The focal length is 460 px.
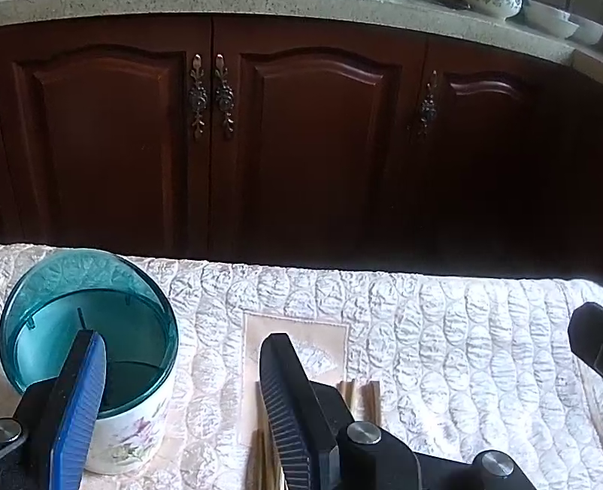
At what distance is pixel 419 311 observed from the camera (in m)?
0.455

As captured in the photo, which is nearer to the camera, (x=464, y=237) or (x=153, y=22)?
(x=153, y=22)

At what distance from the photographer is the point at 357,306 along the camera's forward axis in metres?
0.446

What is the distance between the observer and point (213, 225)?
0.927m

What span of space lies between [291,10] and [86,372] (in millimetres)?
721

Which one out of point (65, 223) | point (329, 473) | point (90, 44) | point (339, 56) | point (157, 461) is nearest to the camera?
point (329, 473)

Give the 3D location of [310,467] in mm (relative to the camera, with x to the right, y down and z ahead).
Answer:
(4, 41, 80)

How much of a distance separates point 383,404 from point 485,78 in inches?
28.38

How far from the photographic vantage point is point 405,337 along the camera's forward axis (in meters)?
0.445

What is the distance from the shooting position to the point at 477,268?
3.824 feet

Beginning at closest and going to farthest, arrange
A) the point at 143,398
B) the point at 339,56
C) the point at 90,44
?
the point at 143,398 → the point at 90,44 → the point at 339,56

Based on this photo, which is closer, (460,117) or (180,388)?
(180,388)

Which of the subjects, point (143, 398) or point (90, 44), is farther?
point (90, 44)

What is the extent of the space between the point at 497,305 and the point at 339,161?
0.502m

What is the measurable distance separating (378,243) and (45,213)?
0.720m

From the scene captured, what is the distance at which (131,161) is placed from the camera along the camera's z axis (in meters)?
0.804

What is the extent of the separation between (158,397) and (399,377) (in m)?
0.247

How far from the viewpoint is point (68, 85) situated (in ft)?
2.254

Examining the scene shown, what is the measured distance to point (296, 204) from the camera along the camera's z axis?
0.938 meters

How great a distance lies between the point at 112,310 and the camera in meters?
0.319

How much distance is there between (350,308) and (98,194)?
1.980 ft

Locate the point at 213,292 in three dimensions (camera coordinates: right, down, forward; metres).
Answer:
(-0.081, 0.045, 0.428)

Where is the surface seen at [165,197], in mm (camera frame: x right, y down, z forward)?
(-262, -93, 864)
